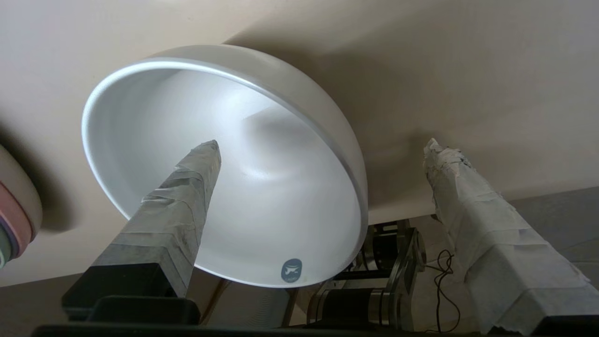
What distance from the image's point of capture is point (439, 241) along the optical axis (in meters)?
1.452

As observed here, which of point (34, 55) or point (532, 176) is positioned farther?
point (34, 55)

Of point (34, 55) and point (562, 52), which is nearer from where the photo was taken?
point (562, 52)

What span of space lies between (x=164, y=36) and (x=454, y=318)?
2141mm

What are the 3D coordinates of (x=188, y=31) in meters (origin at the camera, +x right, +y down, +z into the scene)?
(-0.054, -0.067, 0.145)

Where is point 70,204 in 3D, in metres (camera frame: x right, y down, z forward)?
(-0.213, 0.032, 0.276)

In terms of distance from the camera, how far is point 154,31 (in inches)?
5.88

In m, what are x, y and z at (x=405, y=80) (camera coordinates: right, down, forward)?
(0.048, -0.041, 0.138)

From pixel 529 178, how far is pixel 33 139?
0.329 meters

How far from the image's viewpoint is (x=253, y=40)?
0.463 ft

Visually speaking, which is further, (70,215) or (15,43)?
(70,215)

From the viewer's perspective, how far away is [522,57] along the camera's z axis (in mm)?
120

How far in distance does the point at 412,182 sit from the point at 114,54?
0.588ft

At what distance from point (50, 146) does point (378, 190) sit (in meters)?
0.244

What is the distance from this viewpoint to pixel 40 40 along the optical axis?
168mm

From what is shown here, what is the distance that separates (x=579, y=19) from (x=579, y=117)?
4.3cm

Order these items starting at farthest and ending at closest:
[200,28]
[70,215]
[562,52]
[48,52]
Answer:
[70,215]
[48,52]
[200,28]
[562,52]

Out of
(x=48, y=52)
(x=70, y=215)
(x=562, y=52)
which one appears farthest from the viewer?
(x=70, y=215)

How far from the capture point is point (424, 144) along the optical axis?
0.509ft

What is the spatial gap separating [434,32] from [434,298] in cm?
191.0

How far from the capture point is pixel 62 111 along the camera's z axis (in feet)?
0.656

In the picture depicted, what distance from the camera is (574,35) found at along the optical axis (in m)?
0.112

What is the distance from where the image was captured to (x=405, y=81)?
0.139 m
